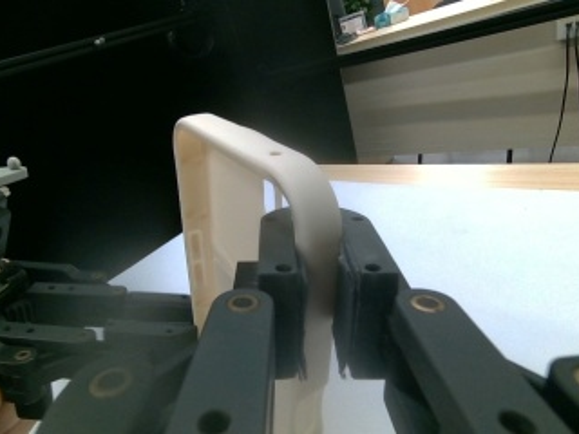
point-to-point distance the spot at pixel (85, 179)–the spot at pixel (256, 396) (centimetres): 134.1
closer: the spot at pixel (85, 179) or the spot at pixel (256, 396): spot at pixel (256, 396)
the spot at pixel (60, 187) minus the spot at pixel (480, 31) depth (centimetres): 18.1
